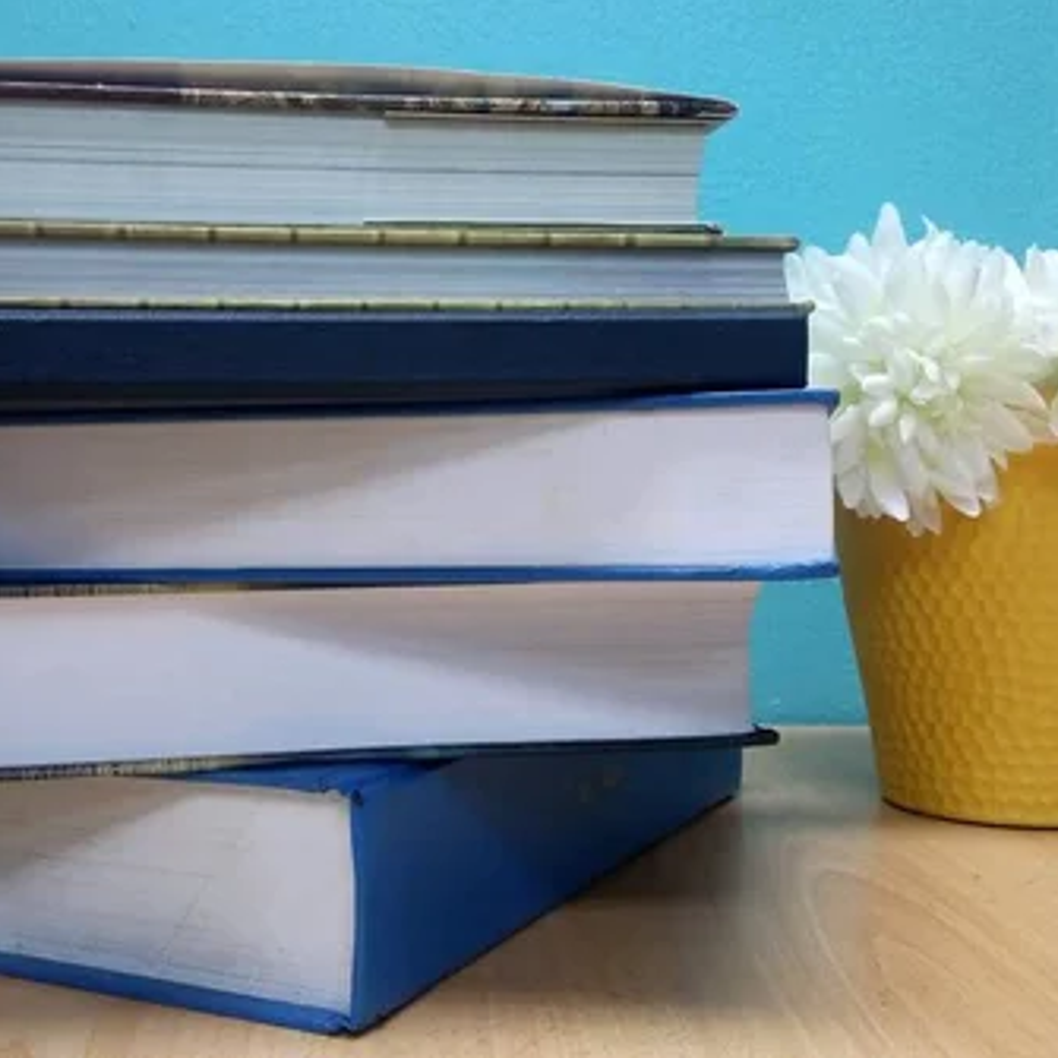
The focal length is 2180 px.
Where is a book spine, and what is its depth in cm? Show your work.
Location: (503, 854)
Edges: (355, 926), (737, 750)
Size in pixels = sqrt((737 - 355)**2 + (926 - 750)**2) = 421 px
Actual size ~ 8.9 cm
Depth = focal length * actual size / size in pixels = 2180 * 8.9 / 421 = 46.1 cm
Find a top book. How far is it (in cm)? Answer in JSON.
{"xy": [165, 146], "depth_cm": 42.4}
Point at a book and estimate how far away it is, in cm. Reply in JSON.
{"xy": [238, 494], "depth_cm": 43.7}
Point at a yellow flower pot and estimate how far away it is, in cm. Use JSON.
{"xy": [1021, 639], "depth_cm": 58.0}
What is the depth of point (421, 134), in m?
0.432
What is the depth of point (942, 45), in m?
0.780
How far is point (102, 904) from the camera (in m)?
0.440
